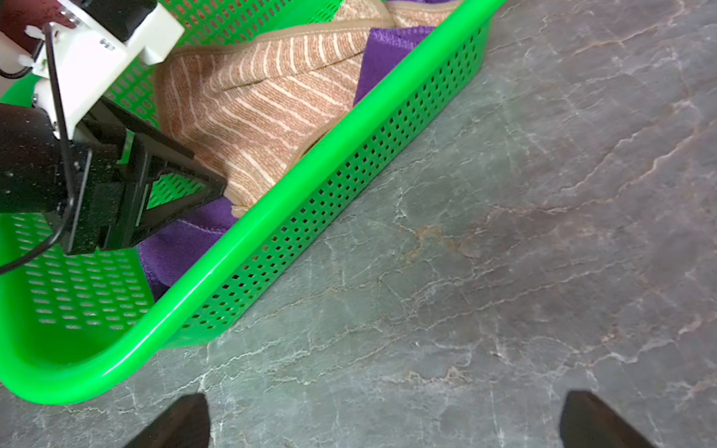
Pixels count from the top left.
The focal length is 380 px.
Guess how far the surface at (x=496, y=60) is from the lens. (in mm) approx. 293 millimetres
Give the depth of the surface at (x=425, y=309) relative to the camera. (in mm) approx. 240 millimetres
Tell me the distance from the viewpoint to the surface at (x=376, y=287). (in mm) approx. 256 millimetres
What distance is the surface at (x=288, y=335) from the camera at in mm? approx. 264 millimetres
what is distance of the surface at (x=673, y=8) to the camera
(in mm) approx. 260 millimetres
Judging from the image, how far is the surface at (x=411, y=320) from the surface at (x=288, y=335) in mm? approx. 84 millimetres
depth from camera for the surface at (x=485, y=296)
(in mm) approx. 231 millimetres
